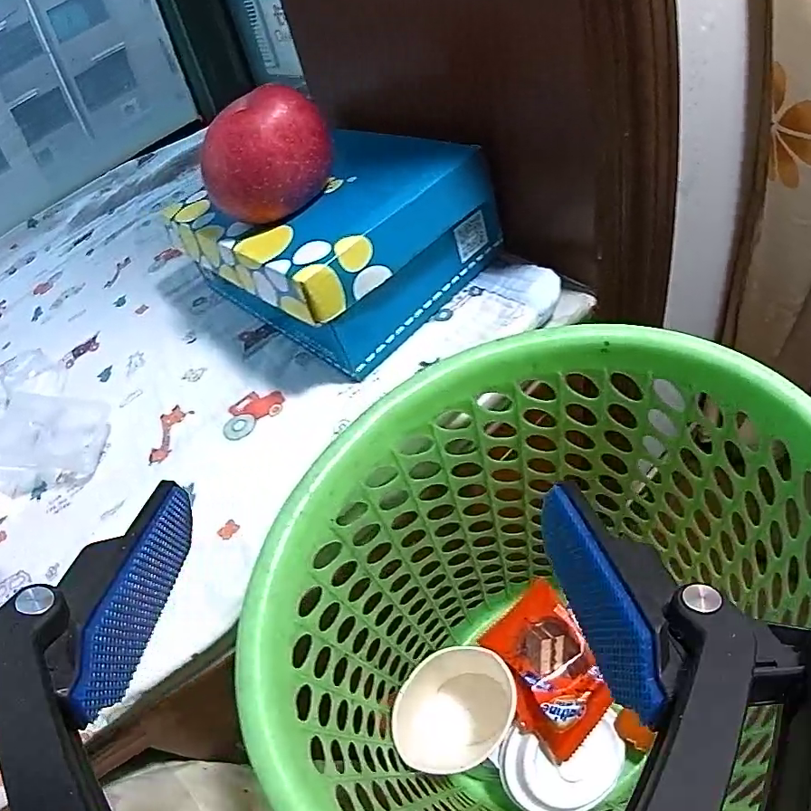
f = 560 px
Query: Which has fewer pixel columns between it and the image's right edge: the cup or the red apple? Return JSON.
Result: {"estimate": "the cup"}
Query: If the image were flipped so that left becomes right, which side of the red apple would the cup be on, right or left? Return JSON.
Result: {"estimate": "left"}
Query: Reading the picture as a north-up map, is the cup further north than the red apple? Return JSON.
Result: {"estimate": "no"}
